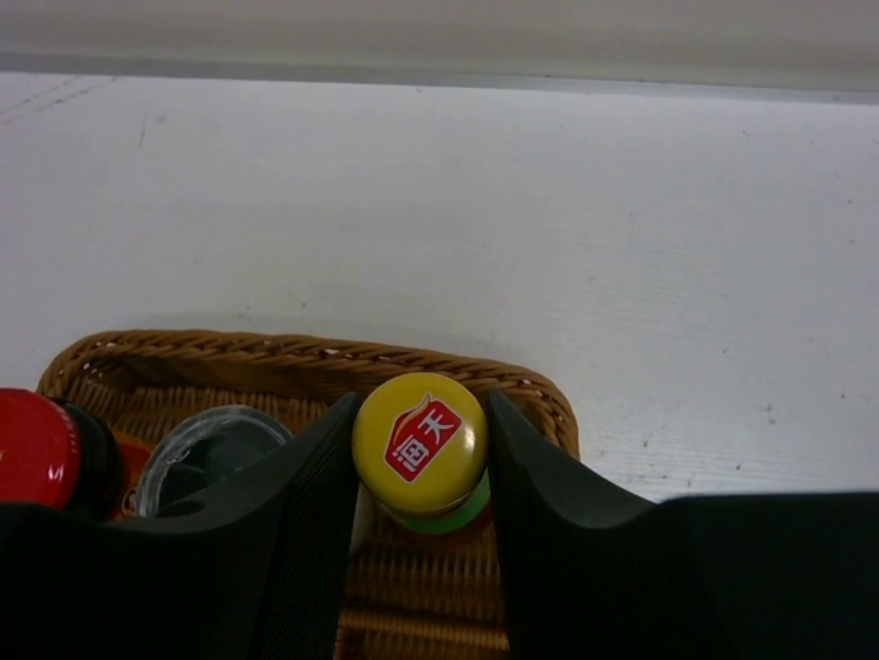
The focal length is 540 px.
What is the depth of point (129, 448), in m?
0.24
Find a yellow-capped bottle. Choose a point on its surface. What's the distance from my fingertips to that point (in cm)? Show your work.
Where the fingertips would meet: pixel (423, 405), depth ~ 14.9 cm
Yellow-capped bottle: pixel (419, 440), depth ~ 11.9 cm
Ahead = object depth - fingertip depth = 11.9 - 14.9 = -3.0 cm
Right of the fingertips ~ 0.0 cm
Down from the fingertips ~ 0.4 cm
Total distance = sqrt(ahead**2 + right**2 + down**2) = sqrt((-3.0)**2 + 0.0**2 + 0.4**2) = 3.0 cm
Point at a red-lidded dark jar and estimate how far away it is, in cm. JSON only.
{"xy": [59, 453], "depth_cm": 19.7}
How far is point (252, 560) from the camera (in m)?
0.06
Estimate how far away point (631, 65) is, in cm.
42.4
